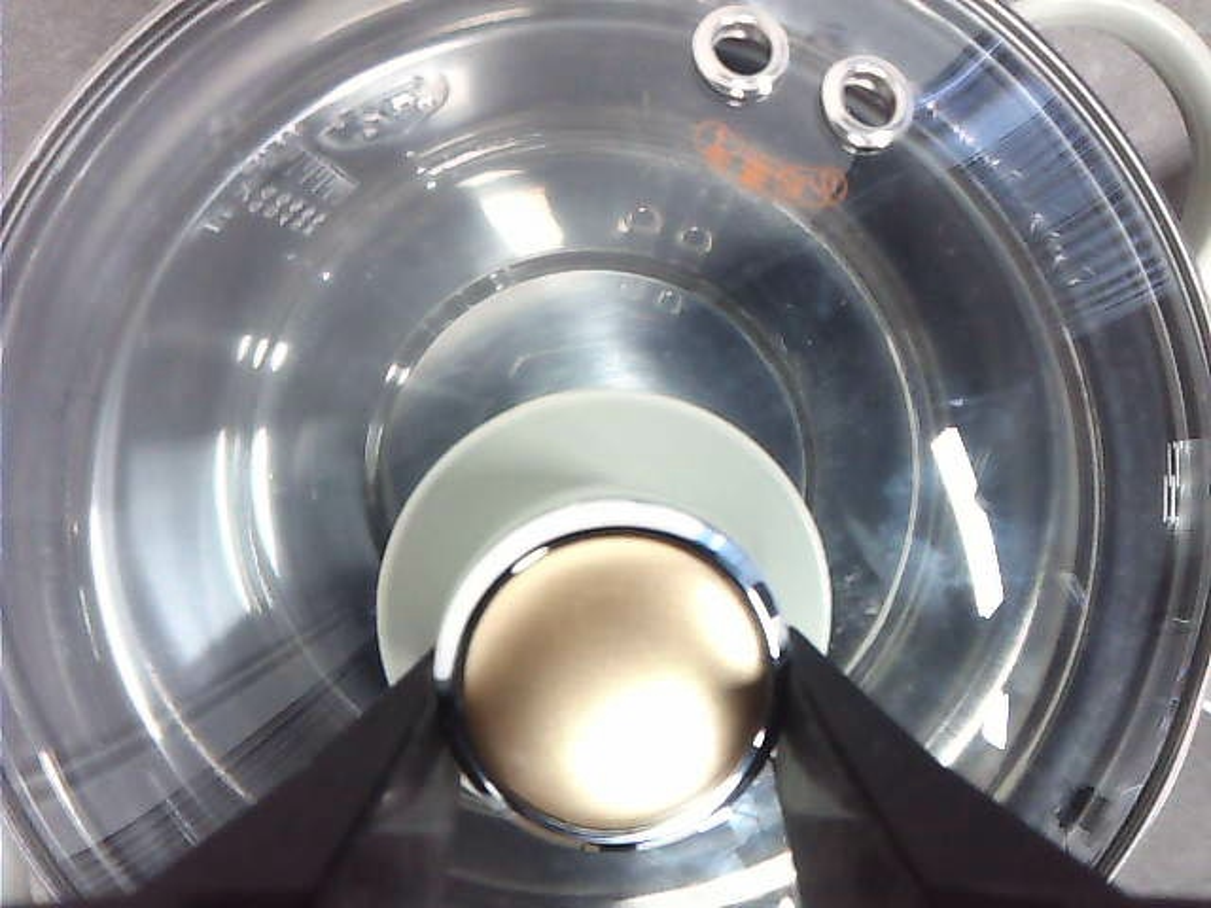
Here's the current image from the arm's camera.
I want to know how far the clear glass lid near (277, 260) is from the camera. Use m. In this image, the depth of the clear glass lid near (277, 260) is roughly 0.201 m.
